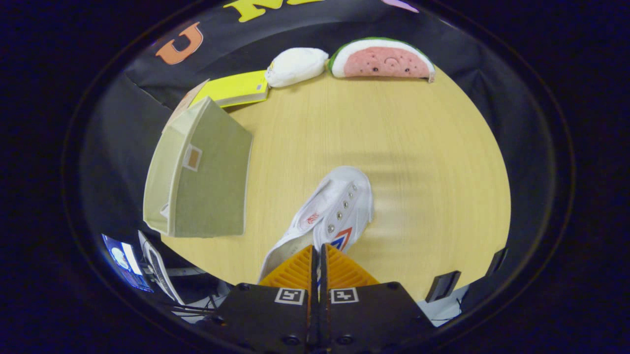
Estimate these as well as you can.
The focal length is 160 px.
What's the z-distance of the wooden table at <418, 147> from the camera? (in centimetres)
about 25 centimetres
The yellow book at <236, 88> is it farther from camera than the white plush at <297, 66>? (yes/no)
yes
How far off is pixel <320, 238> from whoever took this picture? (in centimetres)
about 15 centimetres
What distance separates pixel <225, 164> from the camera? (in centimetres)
about 25 centimetres
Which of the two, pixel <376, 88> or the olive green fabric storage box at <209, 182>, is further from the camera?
pixel <376, 88>
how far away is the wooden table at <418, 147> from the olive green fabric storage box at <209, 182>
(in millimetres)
about 376 millimetres
